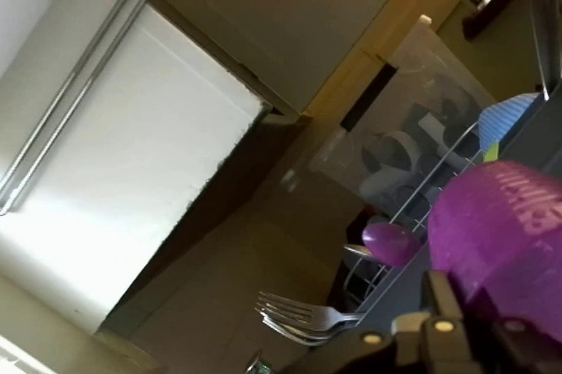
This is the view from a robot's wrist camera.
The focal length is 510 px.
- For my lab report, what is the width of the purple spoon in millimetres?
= 44
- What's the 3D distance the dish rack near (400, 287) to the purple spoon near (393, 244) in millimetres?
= 37
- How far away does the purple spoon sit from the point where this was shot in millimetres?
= 408
